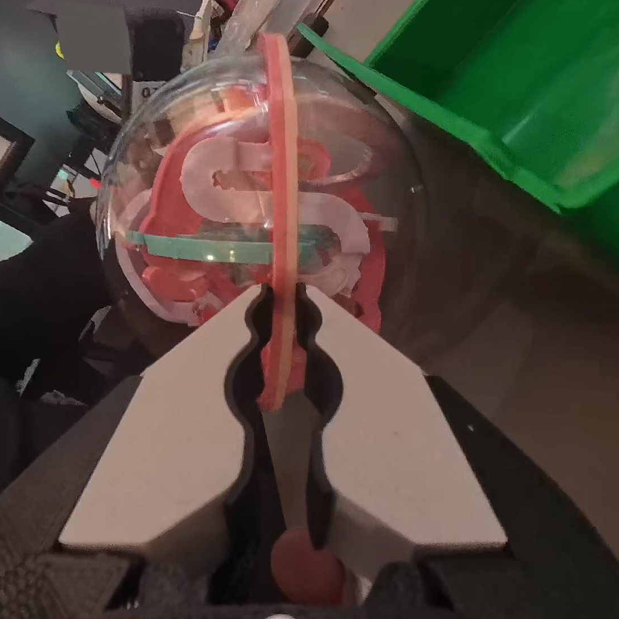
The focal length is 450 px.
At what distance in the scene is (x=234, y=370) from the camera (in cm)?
9.4

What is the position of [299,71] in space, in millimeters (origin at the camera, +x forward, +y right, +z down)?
(163, -4, -82)

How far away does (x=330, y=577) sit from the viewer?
18.3 centimetres

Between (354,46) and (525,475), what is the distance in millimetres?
538

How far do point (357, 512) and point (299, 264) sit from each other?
0.097 metres

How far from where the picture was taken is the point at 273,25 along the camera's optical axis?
2.474 ft

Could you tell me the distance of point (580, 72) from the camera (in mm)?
241

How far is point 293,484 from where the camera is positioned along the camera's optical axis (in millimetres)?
246

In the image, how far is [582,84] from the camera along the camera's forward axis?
23.5 centimetres

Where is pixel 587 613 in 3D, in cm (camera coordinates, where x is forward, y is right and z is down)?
(5.6, 3.4, 3.8)

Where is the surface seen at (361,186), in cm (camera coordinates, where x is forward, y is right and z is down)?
(15.9, 1.7, -4.2)

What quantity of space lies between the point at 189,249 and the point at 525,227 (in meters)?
0.158

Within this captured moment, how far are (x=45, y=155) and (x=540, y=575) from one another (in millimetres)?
4186

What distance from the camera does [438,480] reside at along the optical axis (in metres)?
0.072

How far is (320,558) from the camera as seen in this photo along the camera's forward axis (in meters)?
0.189

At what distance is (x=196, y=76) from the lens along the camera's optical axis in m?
0.162
